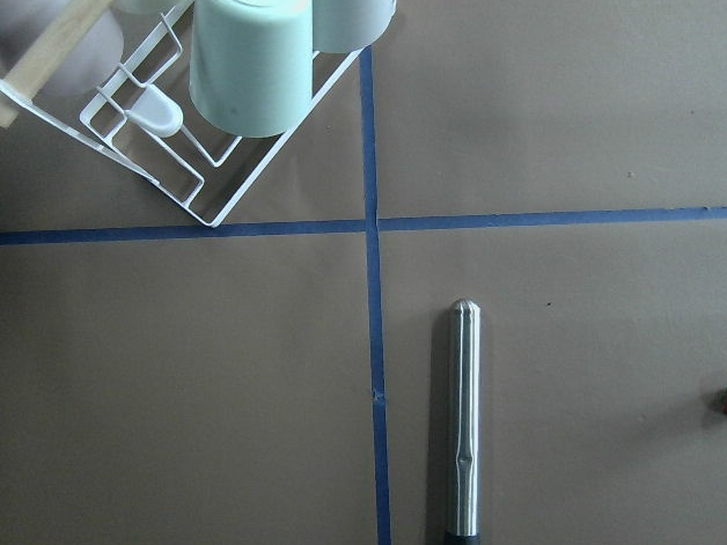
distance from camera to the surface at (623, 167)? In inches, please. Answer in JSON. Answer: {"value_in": 16.8}
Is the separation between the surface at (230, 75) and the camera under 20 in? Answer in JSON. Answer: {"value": true}
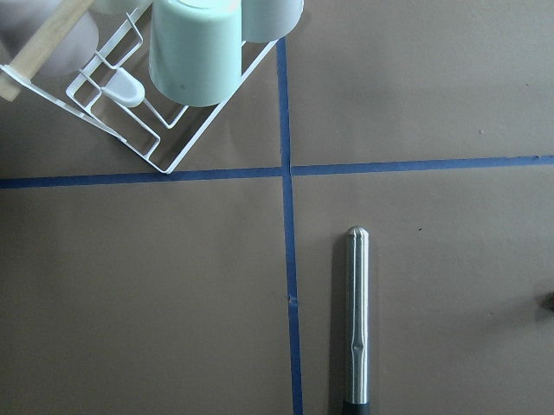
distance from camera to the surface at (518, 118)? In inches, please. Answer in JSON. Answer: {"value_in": 16.7}
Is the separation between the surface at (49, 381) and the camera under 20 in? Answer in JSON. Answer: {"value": true}
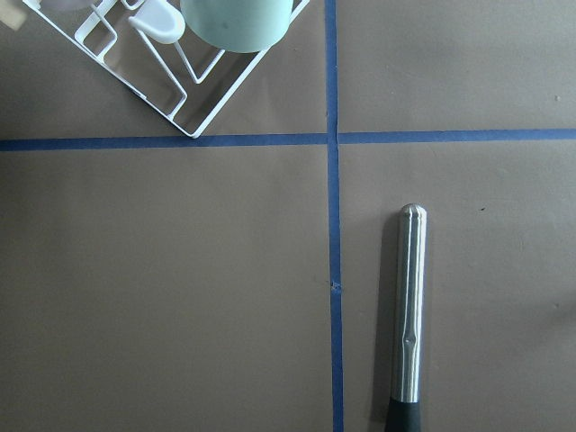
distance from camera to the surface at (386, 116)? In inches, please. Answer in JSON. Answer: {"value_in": 14.7}
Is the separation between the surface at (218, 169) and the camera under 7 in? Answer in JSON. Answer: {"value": false}
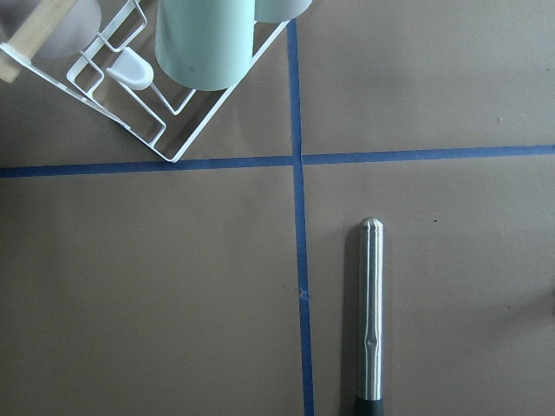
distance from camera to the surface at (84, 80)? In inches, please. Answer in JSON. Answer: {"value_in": 15.5}
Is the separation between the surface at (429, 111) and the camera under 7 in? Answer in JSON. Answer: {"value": false}
